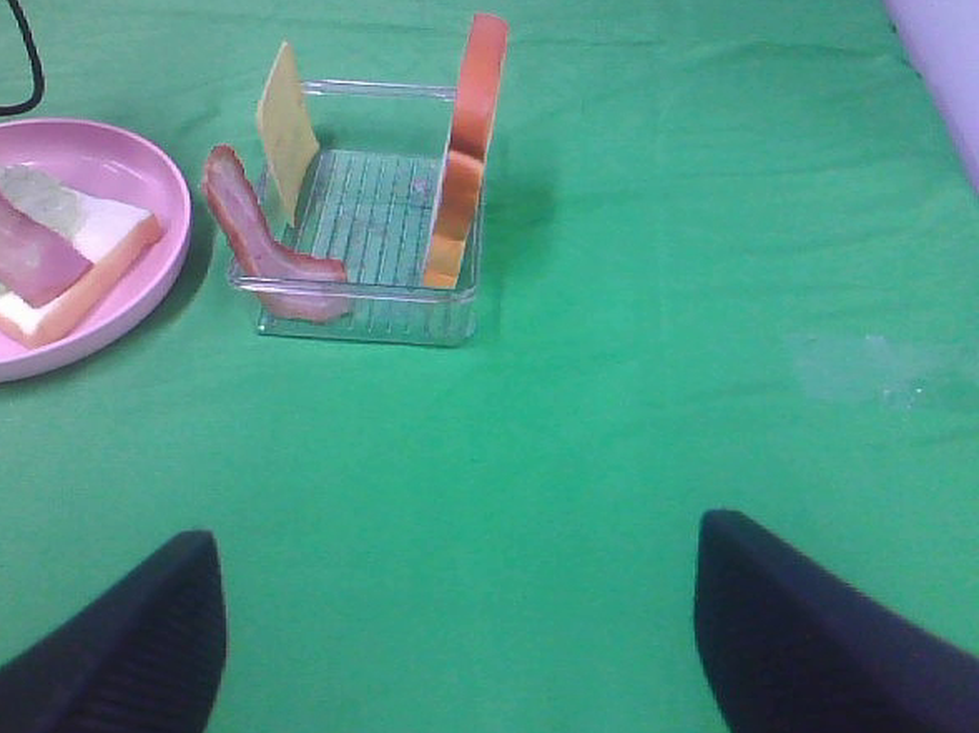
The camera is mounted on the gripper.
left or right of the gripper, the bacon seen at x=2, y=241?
Left, as far as I can tell.
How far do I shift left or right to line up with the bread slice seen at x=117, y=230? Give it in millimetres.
About 184 mm left, I think.
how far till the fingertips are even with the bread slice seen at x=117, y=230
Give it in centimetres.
Roughly 38.4 cm.
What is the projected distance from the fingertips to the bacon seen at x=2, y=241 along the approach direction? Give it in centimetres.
35.2 cm or so.
